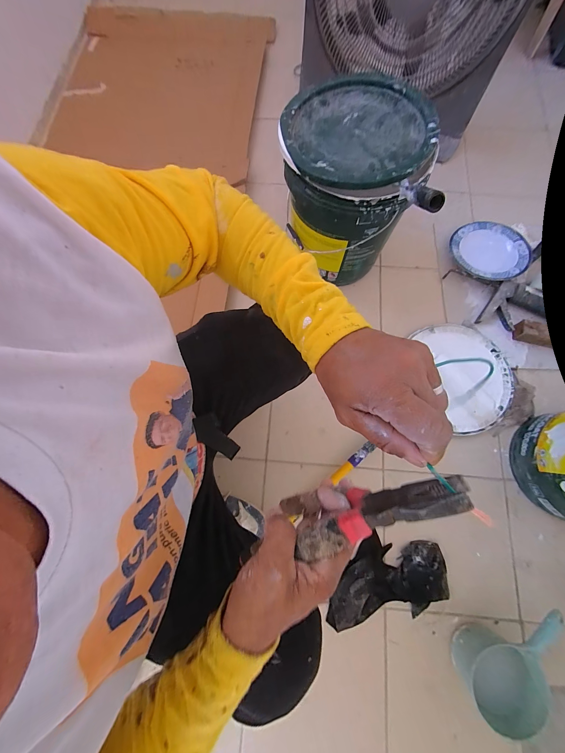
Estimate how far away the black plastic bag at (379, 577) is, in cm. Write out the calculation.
Opposite edges: (331, 597), (449, 597)
True size ~ 27.4 cm
Size in pixels = 449 - 331 = 118 px
Focal length ~ 270 px
Distance = focal length * true size / size in pixels = 270 * 27.4 / 118 = 62.7 cm
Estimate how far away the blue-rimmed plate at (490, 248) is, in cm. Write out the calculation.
Opposite edges: (449, 251), (532, 251)
True size ~ 25.7 cm
Size in pixels = 532 - 449 = 83 px
Distance = focal length * true size / size in pixels = 270 * 25.7 / 83 = 83.6 cm
